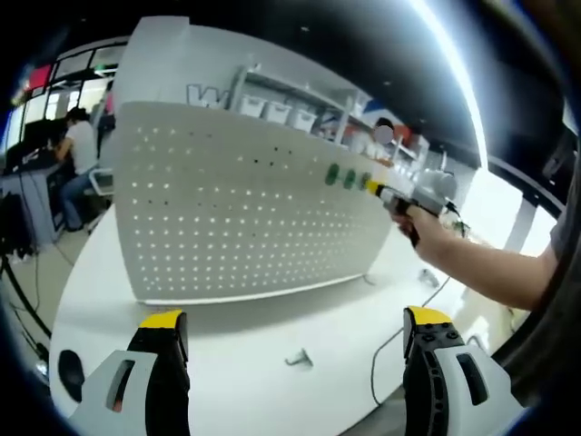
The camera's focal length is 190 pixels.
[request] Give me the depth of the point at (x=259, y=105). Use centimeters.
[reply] 184.8 cm.
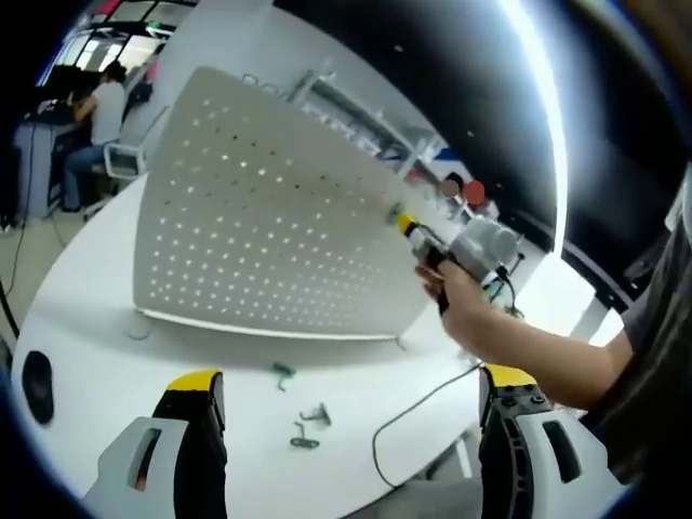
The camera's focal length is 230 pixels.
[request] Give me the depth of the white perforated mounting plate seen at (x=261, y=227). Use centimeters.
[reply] 29.5 cm.
